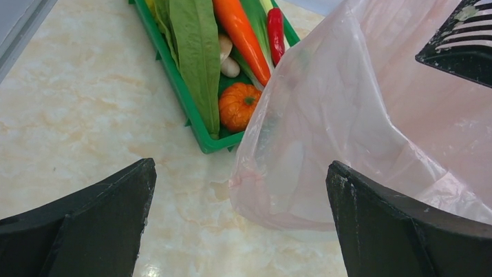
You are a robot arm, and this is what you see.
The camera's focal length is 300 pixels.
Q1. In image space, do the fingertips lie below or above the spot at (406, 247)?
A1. Above

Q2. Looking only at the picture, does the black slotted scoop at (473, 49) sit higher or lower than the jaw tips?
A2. Higher

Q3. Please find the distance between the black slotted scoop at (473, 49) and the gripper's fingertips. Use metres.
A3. 0.178 m

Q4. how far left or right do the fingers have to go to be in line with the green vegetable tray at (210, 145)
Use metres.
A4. 0.036 m left

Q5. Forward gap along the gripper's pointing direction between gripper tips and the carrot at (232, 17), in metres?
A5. 0.333 m

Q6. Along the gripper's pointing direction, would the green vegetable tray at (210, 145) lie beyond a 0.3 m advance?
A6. No

